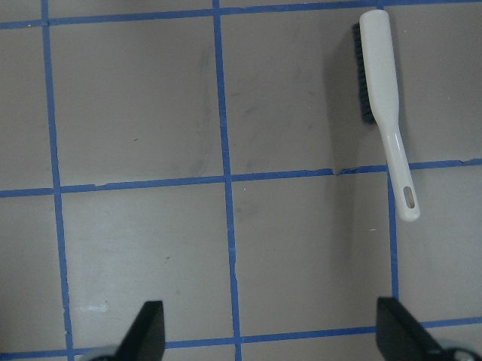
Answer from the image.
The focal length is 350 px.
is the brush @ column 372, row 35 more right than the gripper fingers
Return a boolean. true
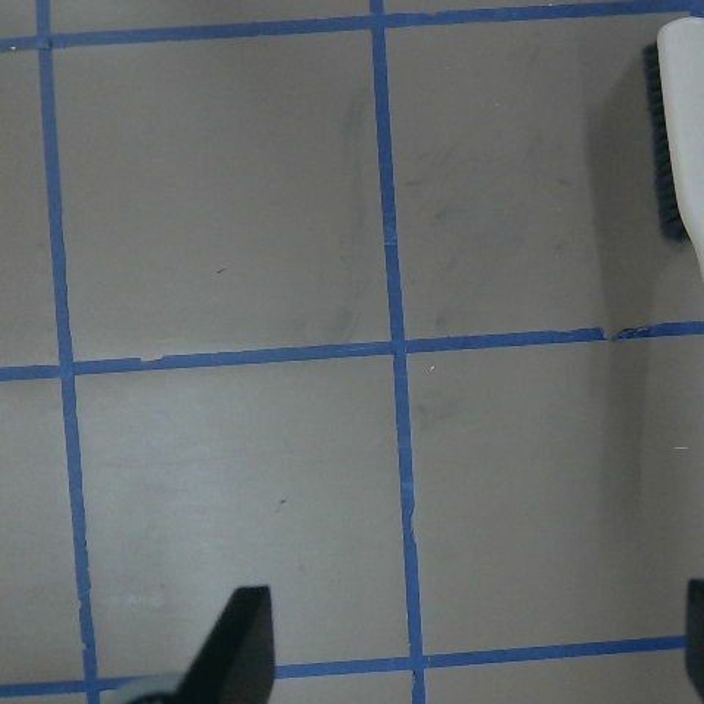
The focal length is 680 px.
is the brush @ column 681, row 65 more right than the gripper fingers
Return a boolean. true
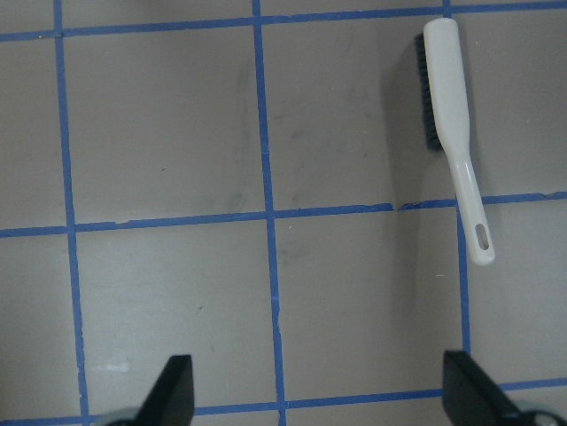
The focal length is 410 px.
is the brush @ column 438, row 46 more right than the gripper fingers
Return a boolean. true
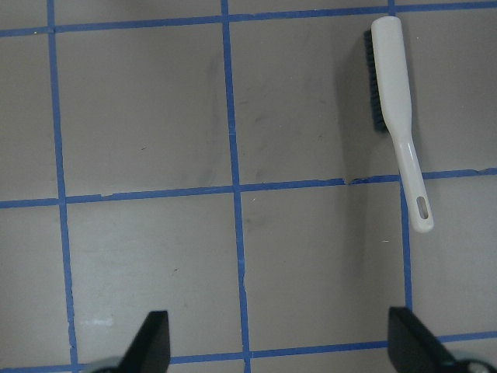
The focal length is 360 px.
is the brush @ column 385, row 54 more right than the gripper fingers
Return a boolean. true
